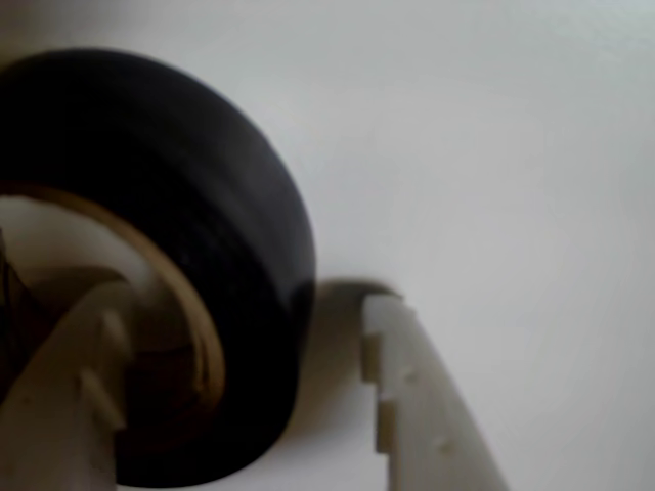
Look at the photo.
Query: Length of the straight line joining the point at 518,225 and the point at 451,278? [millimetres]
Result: It comes to 36 mm.
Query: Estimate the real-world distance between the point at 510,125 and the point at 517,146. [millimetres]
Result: 9 mm or so.
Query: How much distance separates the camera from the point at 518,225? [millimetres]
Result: Roughly 111 mm from the viewpoint.
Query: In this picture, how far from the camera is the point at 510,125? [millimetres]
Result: That's 101 mm.
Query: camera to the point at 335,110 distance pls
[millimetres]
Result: About 98 mm from the camera.
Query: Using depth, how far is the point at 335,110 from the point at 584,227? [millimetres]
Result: Straight line: 122 mm.
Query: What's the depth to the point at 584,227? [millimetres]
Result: It's about 112 mm away.
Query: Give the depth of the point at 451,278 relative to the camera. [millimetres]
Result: 116 mm, roughly.
